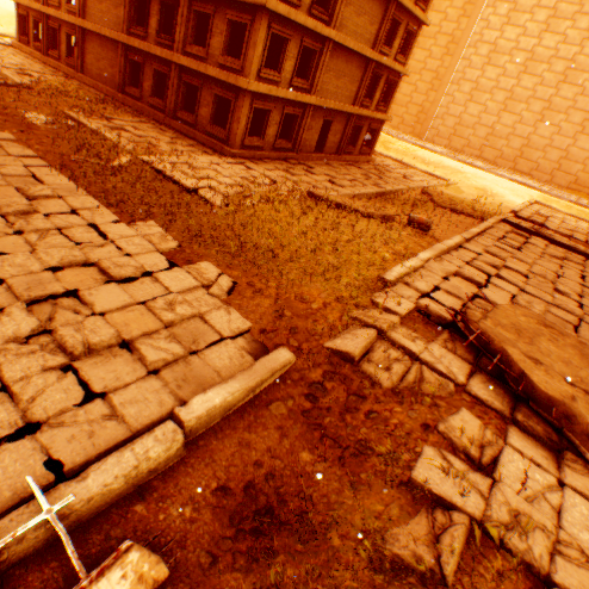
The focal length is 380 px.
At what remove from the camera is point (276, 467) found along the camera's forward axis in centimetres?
556

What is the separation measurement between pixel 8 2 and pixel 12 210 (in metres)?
91.9

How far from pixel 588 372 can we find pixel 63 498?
8.89 m

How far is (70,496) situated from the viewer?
3.96 m

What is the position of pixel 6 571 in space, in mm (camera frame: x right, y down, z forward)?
(-2702, 2590, 3559)

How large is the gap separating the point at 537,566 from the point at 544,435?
2.58m

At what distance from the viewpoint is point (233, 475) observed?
5.29 meters

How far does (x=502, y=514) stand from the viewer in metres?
4.88

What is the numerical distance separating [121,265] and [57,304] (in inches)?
65.7

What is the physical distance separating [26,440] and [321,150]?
75.8ft

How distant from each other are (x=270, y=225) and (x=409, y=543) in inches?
335

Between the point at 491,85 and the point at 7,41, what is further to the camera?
the point at 491,85

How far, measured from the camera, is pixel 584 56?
129 feet

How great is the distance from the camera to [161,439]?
4.96 m

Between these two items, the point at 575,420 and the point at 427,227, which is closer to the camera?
the point at 575,420

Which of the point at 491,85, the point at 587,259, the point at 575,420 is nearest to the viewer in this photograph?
the point at 575,420

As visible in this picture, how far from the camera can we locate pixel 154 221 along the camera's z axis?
10.6 meters

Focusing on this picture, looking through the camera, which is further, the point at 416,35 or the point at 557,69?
the point at 557,69

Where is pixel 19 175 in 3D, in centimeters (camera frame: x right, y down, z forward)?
(-782, -338, 1029)

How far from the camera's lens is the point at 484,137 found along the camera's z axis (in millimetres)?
46112

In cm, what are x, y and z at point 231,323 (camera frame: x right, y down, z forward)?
(-127, 57, 763)

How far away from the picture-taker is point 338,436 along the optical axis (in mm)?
6081

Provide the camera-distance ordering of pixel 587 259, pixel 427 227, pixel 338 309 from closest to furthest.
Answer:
1. pixel 338 309
2. pixel 427 227
3. pixel 587 259
